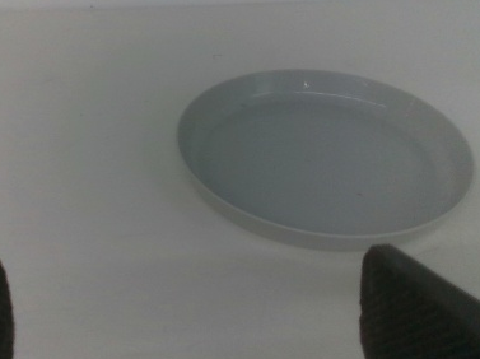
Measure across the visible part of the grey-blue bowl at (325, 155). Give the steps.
Real span ≈ 18.2 cm
Edge pixels: (181, 155), (473, 163)
Span in pixels = sqrt((473 - 181)^2 + (163 - 155)^2) = 292 px
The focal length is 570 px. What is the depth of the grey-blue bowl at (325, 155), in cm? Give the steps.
Distance = focal length * real span / span in pixels = 570 * 18.2 / 292 = 35.5 cm
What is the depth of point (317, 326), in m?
0.27
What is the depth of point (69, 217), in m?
0.34
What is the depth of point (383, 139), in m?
0.40
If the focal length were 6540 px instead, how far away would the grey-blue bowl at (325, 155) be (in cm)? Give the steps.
Distance = focal length * real span / span in pixels = 6540 * 18.2 / 292 = 407.6 cm
